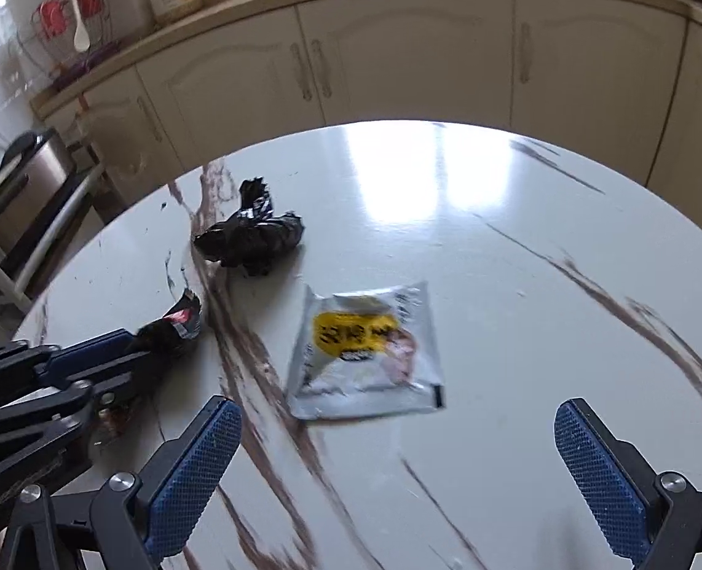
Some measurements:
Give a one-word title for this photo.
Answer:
Kitchen
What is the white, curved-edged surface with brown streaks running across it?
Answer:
A marble-patterned tabletop
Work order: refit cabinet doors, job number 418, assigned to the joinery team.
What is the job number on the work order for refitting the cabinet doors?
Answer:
418
Estimate the distance that separates the silver-and-yellow sachet at [366, 354] and pixel [556, 260].
Answer:
Straight-line distance, the silver-and-yellow sachet at [366, 354] to pixel [556, 260]: 4.1 inches.
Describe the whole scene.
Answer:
A silver packet with a yellow label lies on a round, white table with brown marbling, near a crumpled black wrapper. Gripper fingers with blue textured pads reach in from the bottom corners, and another gripper at the left is by a dark wrapper. Pale cabinets line the background.
Which is the more distant of the silver-and-yellow sachet at [366, 354] and pixel [597, 568]?
Answer:
Between the silver-and-yellow sachet at [366, 354] and pixel [597, 568], the object deeper in the scene is the silver-and-yellow sachet at [366, 354].
From this vantage point, how far off is pixel [385, 50]?
Answer:
Seen from the camera, pixel [385, 50] lies at a depth of 26.4 inches.
